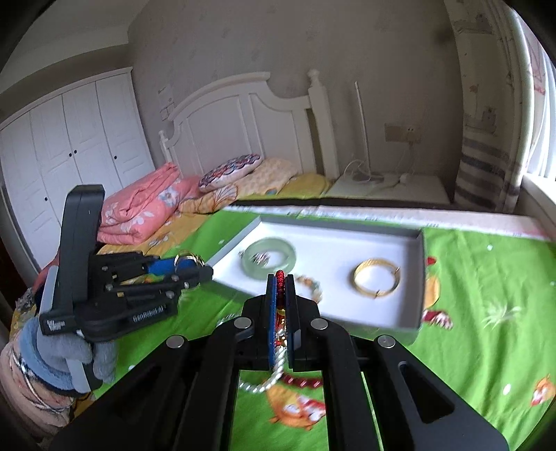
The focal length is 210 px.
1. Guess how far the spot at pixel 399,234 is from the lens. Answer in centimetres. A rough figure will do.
Depth: 29 centimetres.
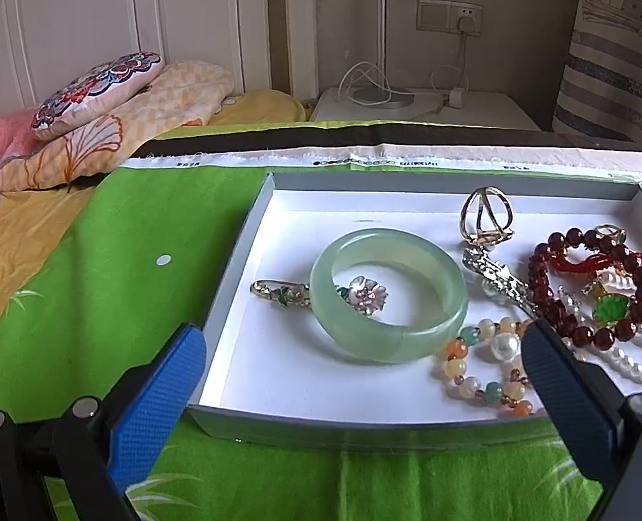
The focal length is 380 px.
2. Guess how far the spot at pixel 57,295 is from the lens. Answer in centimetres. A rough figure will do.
Depth: 22 centimetres.
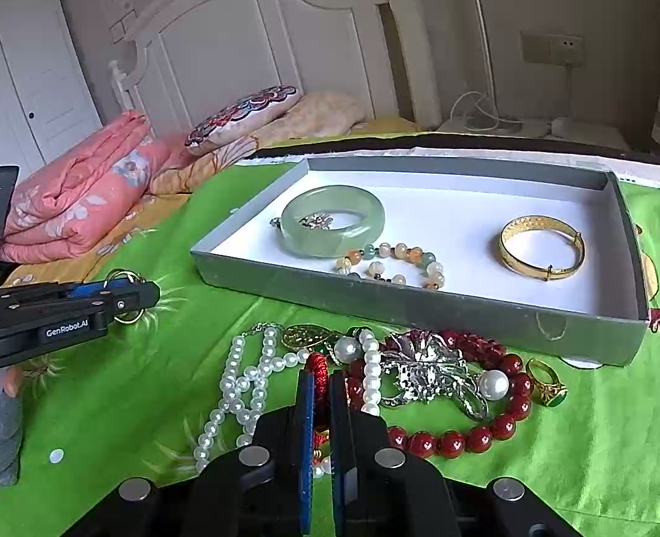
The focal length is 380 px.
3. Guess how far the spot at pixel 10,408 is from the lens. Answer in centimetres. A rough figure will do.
Depth: 16 centimetres.
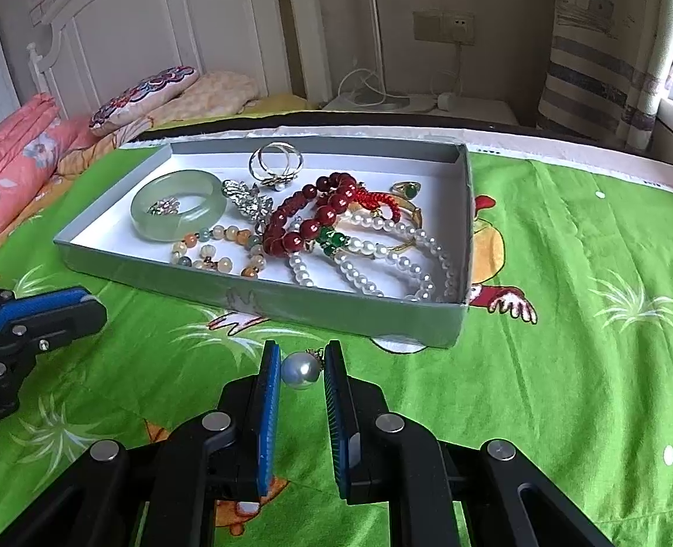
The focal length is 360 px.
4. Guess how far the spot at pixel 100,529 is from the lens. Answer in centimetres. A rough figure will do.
Depth: 4 centimetres.
